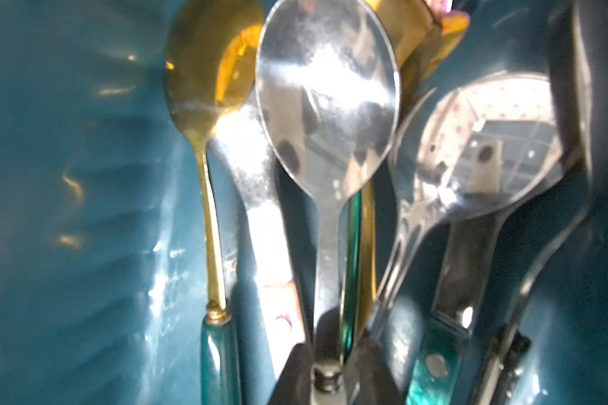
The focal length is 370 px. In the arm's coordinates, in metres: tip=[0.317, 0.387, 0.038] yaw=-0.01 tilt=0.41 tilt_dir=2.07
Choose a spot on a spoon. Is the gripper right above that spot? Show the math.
Spoon: pixel (326, 95)
Where the gripper would land: (325, 364)
Offset right in the image ≈ 0.000 m
Offset up in the image ≈ 0.065 m
Image right, in the arm's axes = (cos(yaw), sin(yaw)) = (cos(-0.01), sin(-0.01)) = (1.000, -0.010)
Image up, in the arm's axes = (-sin(yaw), cos(yaw)) = (0.010, 1.000)
Move = offset right × image right + offset up × image up = 0.000 × (1.000, -0.010) + 0.065 × (0.010, 1.000) = (0.001, 0.065) m
New position = tip + move = (0.317, 0.387) + (0.001, 0.065) = (0.318, 0.452) m
Distance to move = √(0.001² + 0.065²) = 0.065 m
Lined up (within 0.02 m)? 0.065 ≥ 0.02, so no
